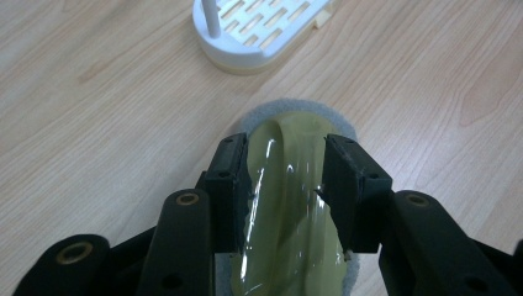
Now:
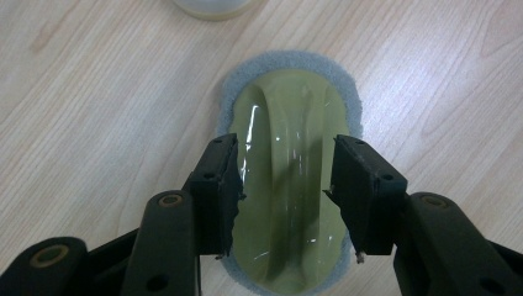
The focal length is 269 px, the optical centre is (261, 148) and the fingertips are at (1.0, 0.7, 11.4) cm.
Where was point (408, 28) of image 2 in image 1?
[398, 98]
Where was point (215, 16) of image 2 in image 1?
[239, 70]
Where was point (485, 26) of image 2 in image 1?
[460, 103]
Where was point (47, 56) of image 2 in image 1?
[90, 86]
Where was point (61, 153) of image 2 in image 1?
[76, 170]
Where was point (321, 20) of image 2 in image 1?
[327, 83]
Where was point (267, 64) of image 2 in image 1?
[281, 108]
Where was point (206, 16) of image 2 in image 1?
[232, 70]
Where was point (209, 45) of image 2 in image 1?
[231, 92]
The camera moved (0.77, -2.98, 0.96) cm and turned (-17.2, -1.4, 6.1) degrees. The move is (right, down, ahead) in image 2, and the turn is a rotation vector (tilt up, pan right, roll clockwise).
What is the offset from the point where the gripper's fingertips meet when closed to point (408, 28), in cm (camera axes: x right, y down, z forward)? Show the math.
Match in image 1: (398, 98)
Lens distortion: small
Corrected for the turn = (398, 98) rotated by (17.2, 1.4, -6.1) degrees = (412, -12)
Shift in y = -12 - 28 = -40 px
Pixels from centre = -12 - 148 = -160 px
Depth = (focal length · move down - pixels from centre · move ahead) / shift = (269 · (-2.98) - (-160) · 0.96) / (-40) = (-801.62 - (-153.6)) / (-40) = -648.02 / (-40) = 16.2 cm
Right of the camera ≈ 9.0 cm
Down from the camera ≈ -7.3 cm
Offset = (right, down, depth) - fingertips = (9.0, -7.3, 16.2) - (1.0, 0.7, 11.4) = (8.0, -8.0, 4.8) cm
Is that point where the fingertips would close? no
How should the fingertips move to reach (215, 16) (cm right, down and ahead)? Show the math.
Match in image 1: (239, 70)
Lens distortion: small
Corrected for the turn = (239, 70) rotated by (17.2, 1.4, -6.1) degrees = (229, -26)
Shift in y = -26 - 16 = -42 px
Pixels from centre = -26 - 148 = -174 px
Depth = (focal length · move down - pixels from centre · move ahead) / shift = (269 · (-2.98) - (-174) · 0.96) / (-42) = (-801.62 - (-167.04)) / (-42) = -634.58 / (-42) = 15.1 cm
Right of the camera = (x - centre x) · depth / focal length = (215 - 261) · 15.1 / 269 = -2.6 cm
Down from the camera = (y - centre y) · depth / focal length = (16 - 148) · 15.1 / 269 = -7.4 cm
Offset = (right, down, depth) - fingertips = (-2.6, -7.4, 15.1) - (1.0, 0.7, 11.4) = (-3.6, -8.1, 3.7) cm
Is that point where the fingertips would close? no
